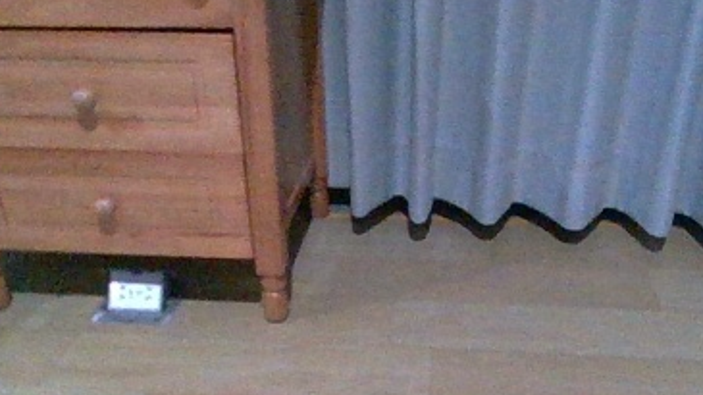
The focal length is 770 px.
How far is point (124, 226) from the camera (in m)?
0.994
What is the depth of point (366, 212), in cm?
133.5
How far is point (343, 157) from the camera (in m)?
1.315
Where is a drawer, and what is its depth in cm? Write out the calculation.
Location: (20, 89)
Opposite edges: (81, 147), (83, 31)
Size in the image = sqrt((83 - 81)^2 + (147 - 31)^2) = 116 px
Physical size: about 13.8 cm
Depth = focal length * physical size / size in the image = 770 * 13.8 / 116 = 91.6 cm
